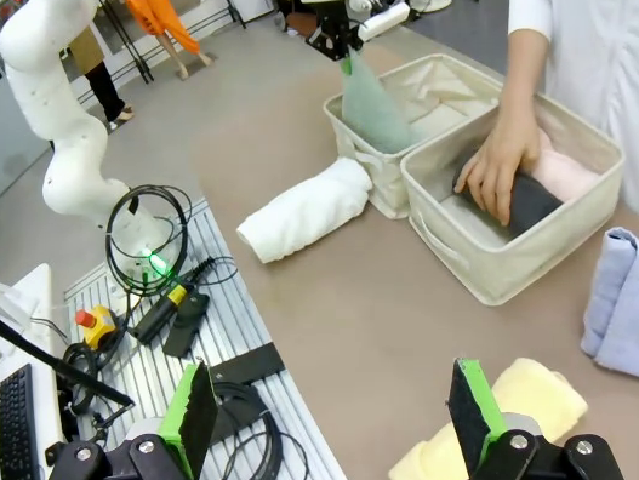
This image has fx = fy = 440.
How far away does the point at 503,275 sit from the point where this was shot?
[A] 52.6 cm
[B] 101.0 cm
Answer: A
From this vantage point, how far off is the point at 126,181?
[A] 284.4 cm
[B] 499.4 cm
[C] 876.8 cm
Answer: A
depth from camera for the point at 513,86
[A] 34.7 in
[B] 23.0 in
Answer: B
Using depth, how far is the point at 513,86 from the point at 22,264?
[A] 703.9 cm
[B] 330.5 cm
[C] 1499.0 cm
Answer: B
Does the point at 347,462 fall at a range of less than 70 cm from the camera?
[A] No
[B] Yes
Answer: B
